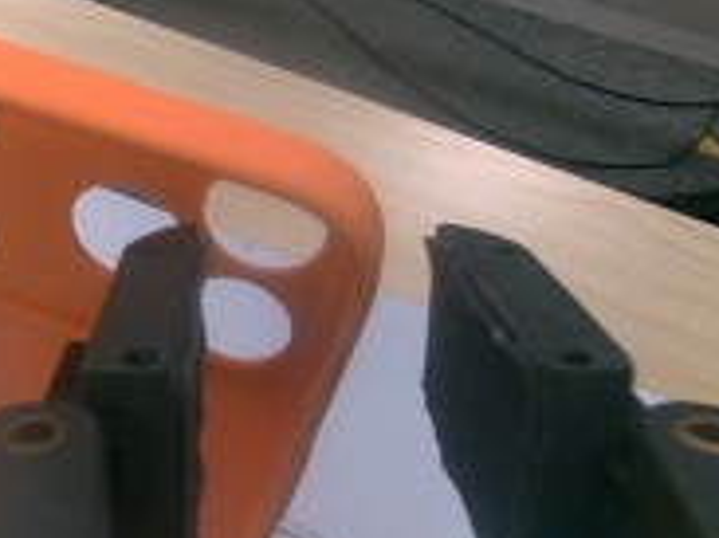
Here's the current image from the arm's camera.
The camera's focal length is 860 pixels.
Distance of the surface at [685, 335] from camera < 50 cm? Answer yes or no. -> Yes
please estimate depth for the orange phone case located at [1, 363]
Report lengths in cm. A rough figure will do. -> Around 12 cm
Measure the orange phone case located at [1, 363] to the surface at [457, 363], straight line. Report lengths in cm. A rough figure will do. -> Around 7 cm
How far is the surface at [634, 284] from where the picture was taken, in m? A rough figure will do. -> Around 0.34 m
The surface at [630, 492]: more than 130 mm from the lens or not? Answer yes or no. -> No
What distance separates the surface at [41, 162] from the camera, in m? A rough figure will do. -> Around 0.09 m
